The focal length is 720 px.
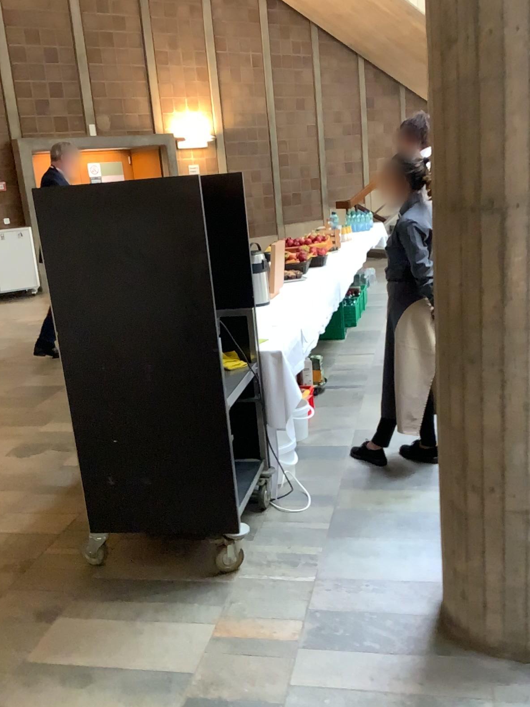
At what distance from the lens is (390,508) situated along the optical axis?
3236 millimetres

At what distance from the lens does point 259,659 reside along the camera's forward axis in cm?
230

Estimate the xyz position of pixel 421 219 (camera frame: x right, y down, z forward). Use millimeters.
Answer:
(699, -600, 3202)

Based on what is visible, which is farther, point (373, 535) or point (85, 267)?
point (373, 535)

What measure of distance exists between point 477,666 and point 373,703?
0.36 m

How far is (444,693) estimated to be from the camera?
208 cm

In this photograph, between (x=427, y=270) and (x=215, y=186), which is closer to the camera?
(x=215, y=186)

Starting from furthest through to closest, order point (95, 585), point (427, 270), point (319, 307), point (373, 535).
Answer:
point (319, 307), point (427, 270), point (373, 535), point (95, 585)

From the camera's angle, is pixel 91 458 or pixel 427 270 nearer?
pixel 91 458

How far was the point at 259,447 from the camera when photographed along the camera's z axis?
3337mm

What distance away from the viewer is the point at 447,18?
185 cm

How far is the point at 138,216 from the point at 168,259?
7.2 inches

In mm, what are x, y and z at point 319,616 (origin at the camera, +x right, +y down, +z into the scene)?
(192, 916, 2496)

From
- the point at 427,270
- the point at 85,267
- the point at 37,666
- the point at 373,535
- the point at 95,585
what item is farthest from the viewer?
the point at 427,270

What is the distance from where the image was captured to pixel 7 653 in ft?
8.08

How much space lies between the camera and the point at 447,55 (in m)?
1.87

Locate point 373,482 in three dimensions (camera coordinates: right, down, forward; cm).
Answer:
(54, 63, 352)

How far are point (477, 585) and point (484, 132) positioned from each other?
134cm

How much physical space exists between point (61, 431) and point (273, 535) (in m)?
2.08

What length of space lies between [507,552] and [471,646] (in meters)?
0.38

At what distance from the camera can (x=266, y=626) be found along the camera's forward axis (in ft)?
8.10

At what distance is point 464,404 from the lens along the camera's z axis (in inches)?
82.2

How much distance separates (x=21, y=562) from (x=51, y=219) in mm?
1468
